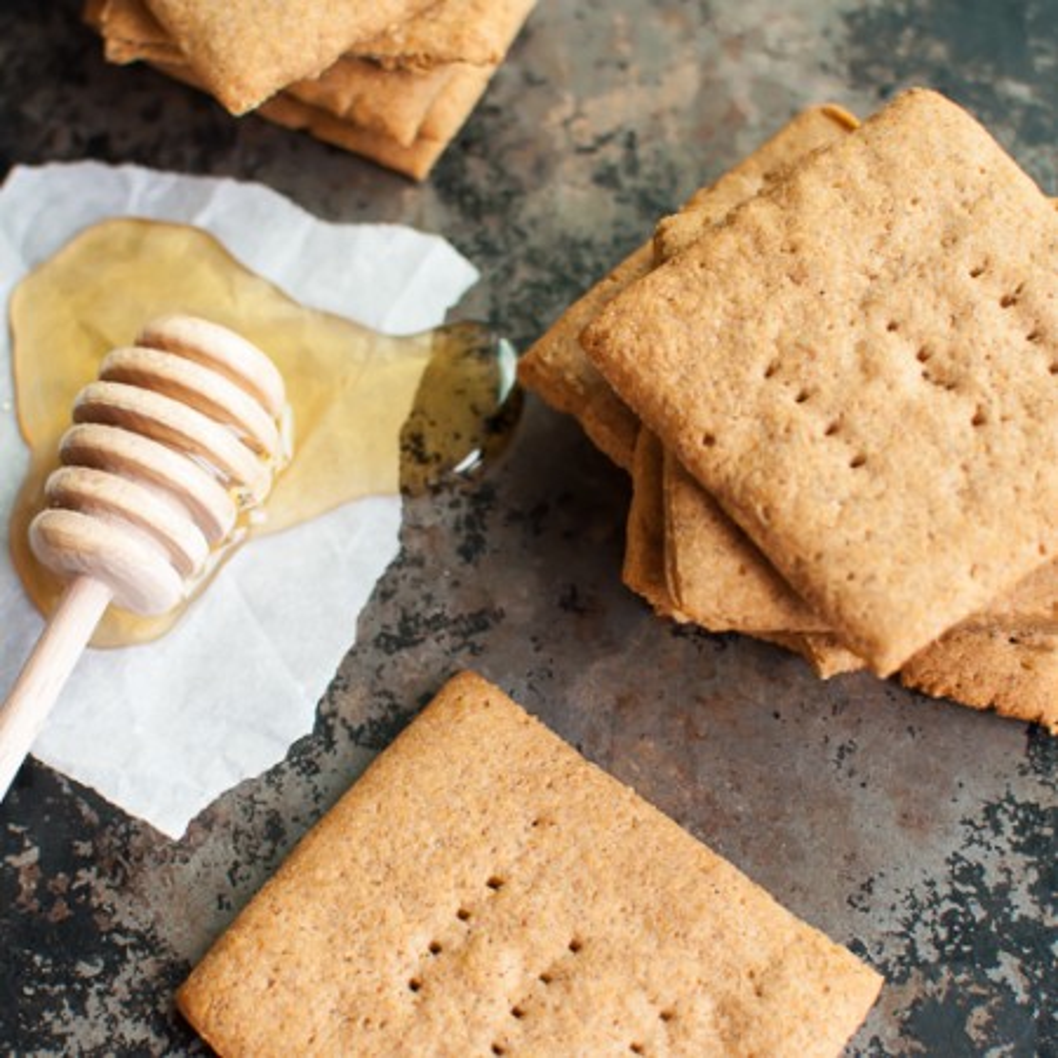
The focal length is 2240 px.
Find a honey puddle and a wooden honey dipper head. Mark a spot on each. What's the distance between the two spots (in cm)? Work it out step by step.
Honey puddle: at (318, 365), depth ≈ 35.8 cm
Wooden honey dipper head: at (161, 461), depth ≈ 32.3 cm
Difference across the image ≈ 2.5 cm
Depth difference = 35.8 - 32.3 = 3.5 cm
Total distance = sqrt(difference across the image^2 + depth difference^2) = sqrt(2.5^2 + 3.5^2) = 4.3 cm
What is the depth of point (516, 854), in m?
0.32
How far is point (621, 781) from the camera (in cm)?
33.5
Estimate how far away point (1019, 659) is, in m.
0.33
